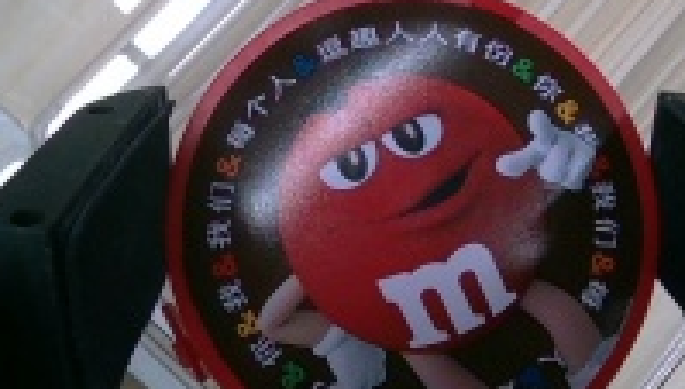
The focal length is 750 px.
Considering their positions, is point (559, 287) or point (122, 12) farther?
point (122, 12)

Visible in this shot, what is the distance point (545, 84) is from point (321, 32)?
0.03 m

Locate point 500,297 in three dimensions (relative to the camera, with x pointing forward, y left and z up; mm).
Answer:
(96, -20, -13)

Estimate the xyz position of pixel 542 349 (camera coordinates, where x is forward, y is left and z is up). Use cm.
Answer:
(9.6, -2.6, -2.0)

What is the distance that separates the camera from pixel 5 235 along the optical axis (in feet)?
0.23

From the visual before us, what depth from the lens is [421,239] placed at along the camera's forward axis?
9.6 centimetres

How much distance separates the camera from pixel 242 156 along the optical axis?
0.320 ft

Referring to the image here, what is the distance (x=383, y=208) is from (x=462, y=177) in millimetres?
11

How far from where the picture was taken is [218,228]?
3.86 inches

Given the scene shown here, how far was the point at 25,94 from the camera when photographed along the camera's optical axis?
229 mm

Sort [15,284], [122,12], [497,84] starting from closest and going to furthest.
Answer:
1. [15,284]
2. [497,84]
3. [122,12]

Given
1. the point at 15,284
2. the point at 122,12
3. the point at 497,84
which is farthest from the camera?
the point at 122,12

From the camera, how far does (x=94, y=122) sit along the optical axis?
9.3 cm

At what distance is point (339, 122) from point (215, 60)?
14.6 centimetres

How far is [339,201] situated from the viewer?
9.6 centimetres

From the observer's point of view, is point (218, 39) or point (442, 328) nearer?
point (442, 328)

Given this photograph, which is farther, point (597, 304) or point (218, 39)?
point (218, 39)

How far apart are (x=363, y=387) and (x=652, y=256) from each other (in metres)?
0.04

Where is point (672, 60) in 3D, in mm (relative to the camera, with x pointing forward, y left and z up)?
(238, -108, 44)

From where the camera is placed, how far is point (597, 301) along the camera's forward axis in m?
0.10

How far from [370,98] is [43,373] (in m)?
0.05

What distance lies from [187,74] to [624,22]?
142 millimetres

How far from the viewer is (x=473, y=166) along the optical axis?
0.10 meters
